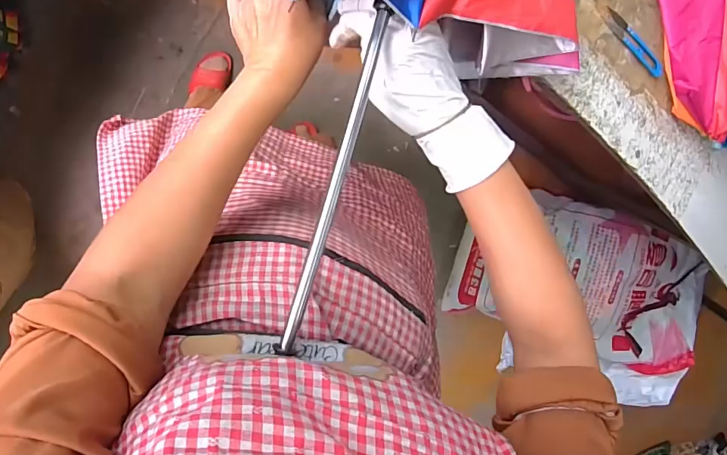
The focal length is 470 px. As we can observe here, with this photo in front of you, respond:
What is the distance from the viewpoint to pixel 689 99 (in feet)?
1.64

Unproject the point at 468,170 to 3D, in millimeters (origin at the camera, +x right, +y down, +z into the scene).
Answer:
(82, -43, 352)

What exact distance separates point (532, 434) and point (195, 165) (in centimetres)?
29.7

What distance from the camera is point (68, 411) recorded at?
17.1 cm

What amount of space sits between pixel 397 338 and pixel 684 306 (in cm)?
117.5

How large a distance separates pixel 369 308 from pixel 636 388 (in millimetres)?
1176

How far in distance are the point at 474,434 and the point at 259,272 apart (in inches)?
7.50

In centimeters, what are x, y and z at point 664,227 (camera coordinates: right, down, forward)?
(82.0, 1.7, 106.5)

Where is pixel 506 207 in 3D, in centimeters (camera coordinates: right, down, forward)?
(10.9, -1.4, 34.3)

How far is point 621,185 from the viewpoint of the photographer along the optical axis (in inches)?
46.85

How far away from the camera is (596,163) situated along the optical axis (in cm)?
124.4

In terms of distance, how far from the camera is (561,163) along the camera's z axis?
49.78 inches

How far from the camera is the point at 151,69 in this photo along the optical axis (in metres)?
1.07

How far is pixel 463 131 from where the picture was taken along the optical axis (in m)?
0.36

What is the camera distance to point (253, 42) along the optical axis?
0.35 m

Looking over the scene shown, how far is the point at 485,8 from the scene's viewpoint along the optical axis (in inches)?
12.52
